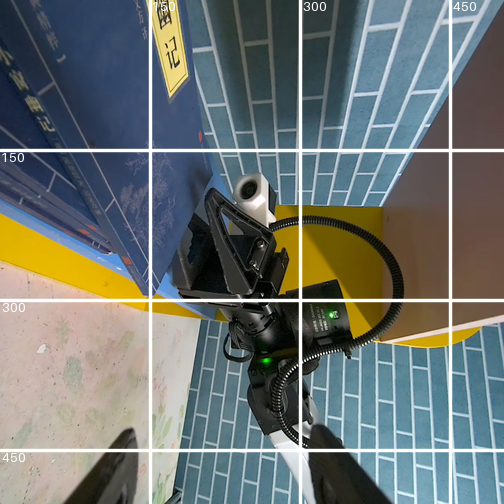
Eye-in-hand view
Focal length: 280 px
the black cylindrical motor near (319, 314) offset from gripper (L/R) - 3.6 inches right
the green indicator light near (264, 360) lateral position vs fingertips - 1.8 inches right
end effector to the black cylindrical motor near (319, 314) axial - 6.1 inches
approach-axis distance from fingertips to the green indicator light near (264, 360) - 6.2 inches
